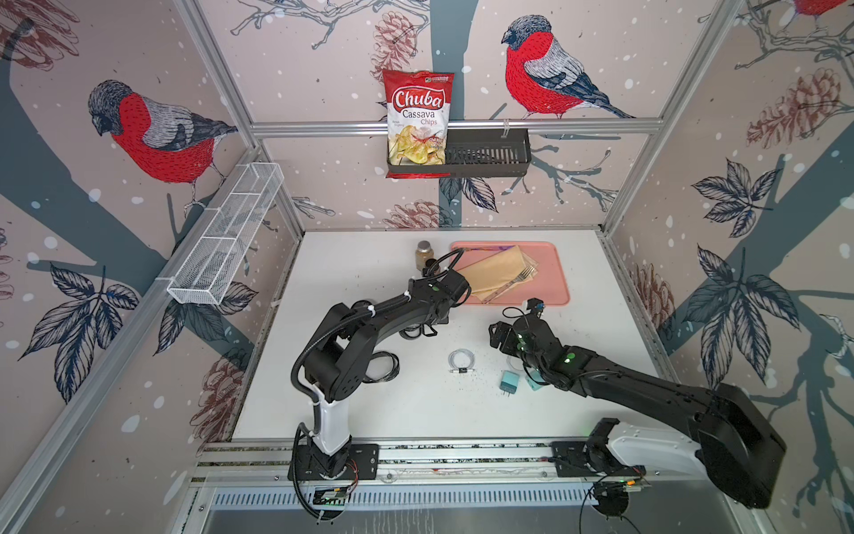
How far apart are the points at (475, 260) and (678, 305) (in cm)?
60.0
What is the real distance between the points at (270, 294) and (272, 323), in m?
0.129
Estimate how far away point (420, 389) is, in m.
0.851
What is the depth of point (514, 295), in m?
1.056
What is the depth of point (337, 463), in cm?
65.3
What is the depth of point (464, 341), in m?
0.941
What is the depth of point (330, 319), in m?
0.519
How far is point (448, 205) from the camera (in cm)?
120.4
